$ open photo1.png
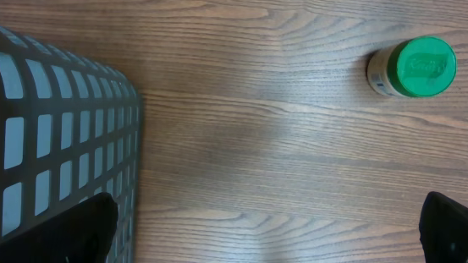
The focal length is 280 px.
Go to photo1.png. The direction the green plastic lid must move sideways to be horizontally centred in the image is left.
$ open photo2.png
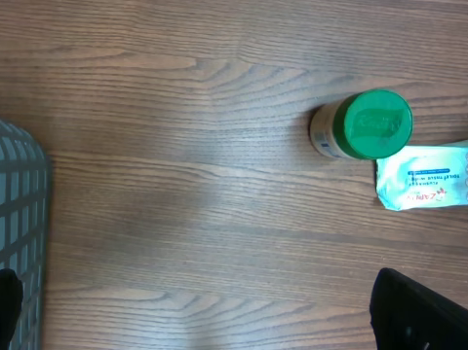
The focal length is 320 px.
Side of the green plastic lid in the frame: right.
